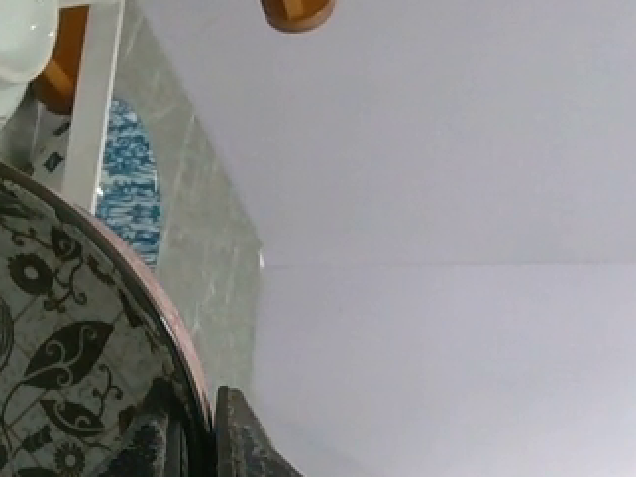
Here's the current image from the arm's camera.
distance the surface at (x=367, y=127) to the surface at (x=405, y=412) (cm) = 40
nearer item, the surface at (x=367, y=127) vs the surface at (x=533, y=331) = surface at (x=367, y=127)
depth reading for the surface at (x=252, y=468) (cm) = 10
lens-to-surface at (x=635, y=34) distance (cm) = 65
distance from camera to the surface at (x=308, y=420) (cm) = 101
